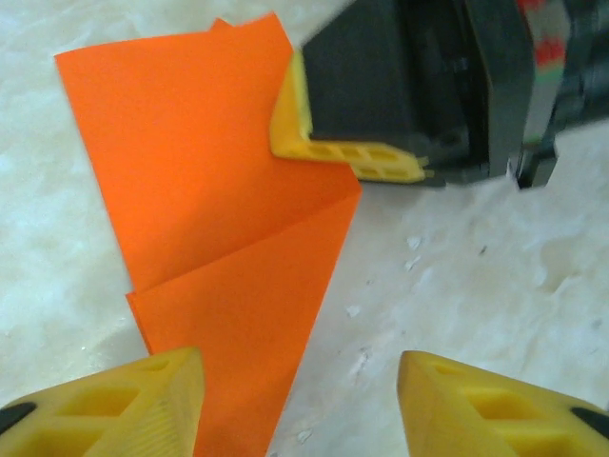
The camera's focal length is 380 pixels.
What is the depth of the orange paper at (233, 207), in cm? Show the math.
Physical span ≈ 15.8 cm
Edges: (181, 36), (288, 389)
Span in pixels = √((288 - 181)² + (389 - 36)²) = 369 px
Depth = focal length × physical span / span in pixels = 380 × 15.8 / 369 = 16.3 cm
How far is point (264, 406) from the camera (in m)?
0.15
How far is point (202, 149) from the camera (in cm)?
15.7
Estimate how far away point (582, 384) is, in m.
0.20
